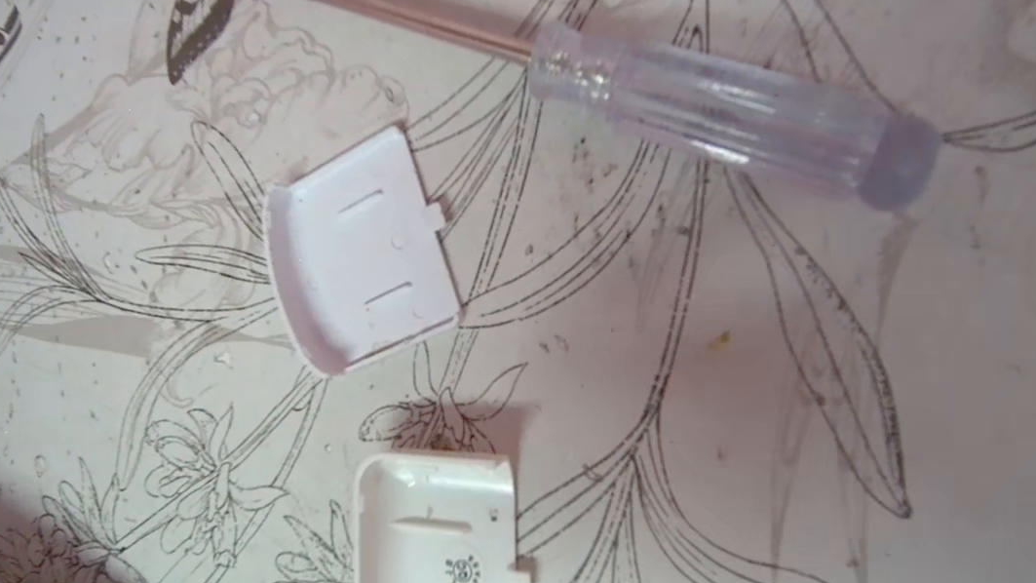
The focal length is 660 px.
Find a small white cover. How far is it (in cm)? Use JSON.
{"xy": [353, 249], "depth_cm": 16.6}
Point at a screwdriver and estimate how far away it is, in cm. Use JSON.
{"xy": [782, 127], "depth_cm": 12.0}
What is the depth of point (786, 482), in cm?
12.7
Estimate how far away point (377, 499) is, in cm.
16.2
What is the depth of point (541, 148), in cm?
14.9
